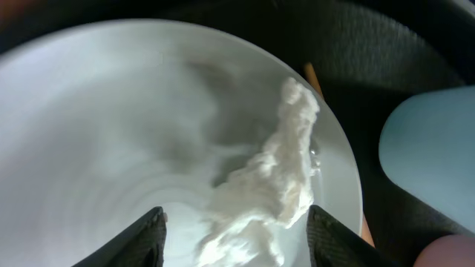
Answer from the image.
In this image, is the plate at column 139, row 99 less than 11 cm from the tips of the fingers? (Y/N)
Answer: Y
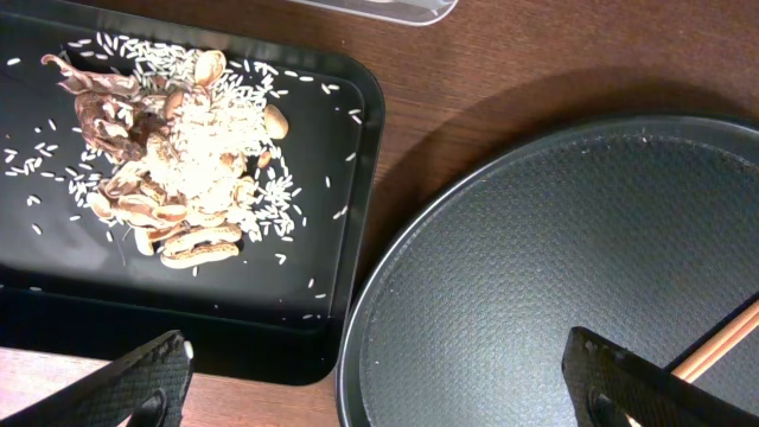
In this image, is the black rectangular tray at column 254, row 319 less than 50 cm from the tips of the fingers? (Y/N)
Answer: Y
